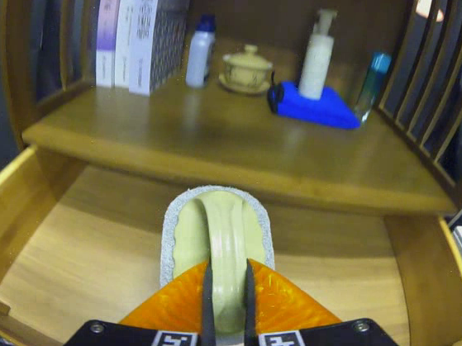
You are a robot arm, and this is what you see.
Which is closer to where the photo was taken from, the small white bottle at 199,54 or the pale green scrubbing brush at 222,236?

the pale green scrubbing brush

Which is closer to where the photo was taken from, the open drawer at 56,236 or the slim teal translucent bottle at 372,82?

the open drawer

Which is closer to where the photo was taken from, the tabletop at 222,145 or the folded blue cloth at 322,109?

the tabletop

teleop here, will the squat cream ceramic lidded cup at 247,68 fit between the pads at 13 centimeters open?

yes

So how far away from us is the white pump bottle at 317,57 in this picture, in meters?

0.412 meters

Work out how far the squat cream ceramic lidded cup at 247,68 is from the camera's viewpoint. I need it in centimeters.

39.9 centimeters

